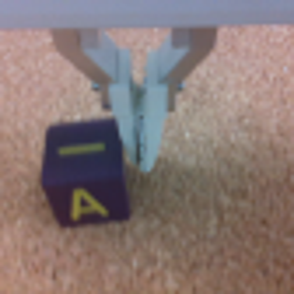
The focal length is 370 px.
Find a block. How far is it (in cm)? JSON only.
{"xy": [85, 180], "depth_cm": 15.1}
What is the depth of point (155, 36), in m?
0.274
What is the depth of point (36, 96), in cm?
23.9
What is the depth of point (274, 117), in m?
0.215
